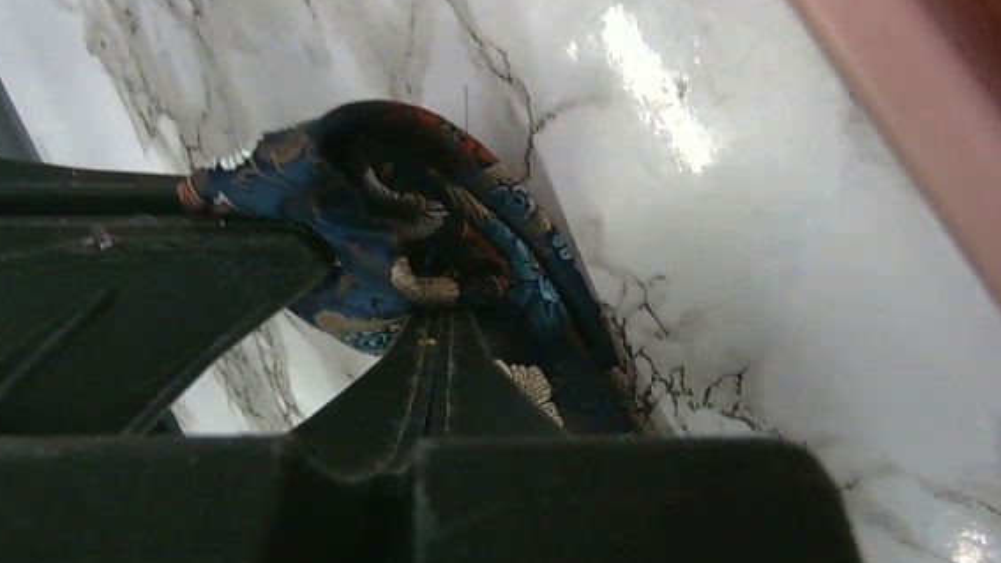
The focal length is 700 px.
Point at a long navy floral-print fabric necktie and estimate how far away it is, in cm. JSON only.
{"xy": [426, 223], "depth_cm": 13.5}
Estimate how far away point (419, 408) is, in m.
0.088
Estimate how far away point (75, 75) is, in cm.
25.6
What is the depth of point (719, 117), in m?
0.130
